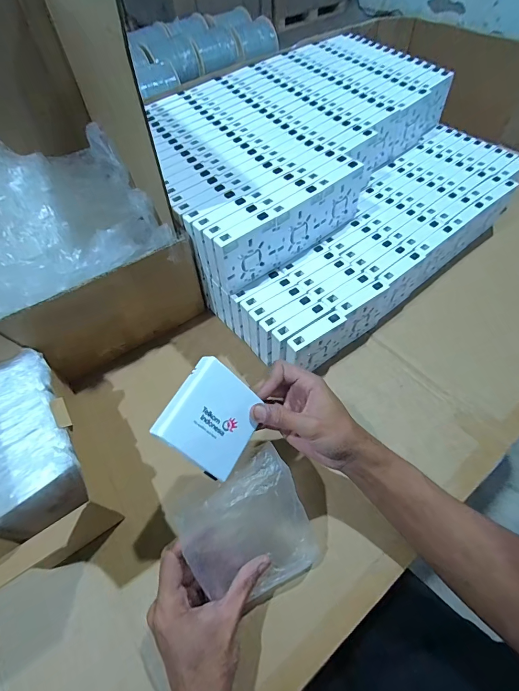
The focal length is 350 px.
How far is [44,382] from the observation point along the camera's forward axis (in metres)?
0.407

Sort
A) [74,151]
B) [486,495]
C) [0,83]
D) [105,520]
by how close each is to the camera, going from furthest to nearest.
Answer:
1. [486,495]
2. [74,151]
3. [0,83]
4. [105,520]

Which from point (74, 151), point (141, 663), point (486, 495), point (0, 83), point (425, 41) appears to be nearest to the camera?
point (141, 663)

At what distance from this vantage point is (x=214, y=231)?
0.434 m

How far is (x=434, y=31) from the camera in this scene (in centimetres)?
79.0

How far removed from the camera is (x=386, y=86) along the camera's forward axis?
24.91 inches

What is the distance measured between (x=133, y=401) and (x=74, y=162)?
40.0 cm

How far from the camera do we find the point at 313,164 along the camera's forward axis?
20.04 inches

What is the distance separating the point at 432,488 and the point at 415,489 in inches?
0.74

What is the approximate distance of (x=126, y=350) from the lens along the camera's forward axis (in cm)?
52.7

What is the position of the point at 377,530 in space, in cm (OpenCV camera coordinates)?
(13.4, 21.0, 40.1)

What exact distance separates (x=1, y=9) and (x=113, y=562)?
673mm

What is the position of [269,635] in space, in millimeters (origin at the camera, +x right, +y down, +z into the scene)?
(10, 284, 345)

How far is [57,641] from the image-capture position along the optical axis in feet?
1.156

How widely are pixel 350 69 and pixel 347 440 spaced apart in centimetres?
69.5

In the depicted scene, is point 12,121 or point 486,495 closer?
point 12,121

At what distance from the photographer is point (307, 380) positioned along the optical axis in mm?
377

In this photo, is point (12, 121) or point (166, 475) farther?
point (12, 121)

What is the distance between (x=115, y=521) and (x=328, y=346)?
0.336 m

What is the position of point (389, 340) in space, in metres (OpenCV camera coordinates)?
(0.200, -0.008, 0.545)

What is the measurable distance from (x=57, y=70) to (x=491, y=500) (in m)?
1.391

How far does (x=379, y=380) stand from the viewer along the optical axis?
0.502m

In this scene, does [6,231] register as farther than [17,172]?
No
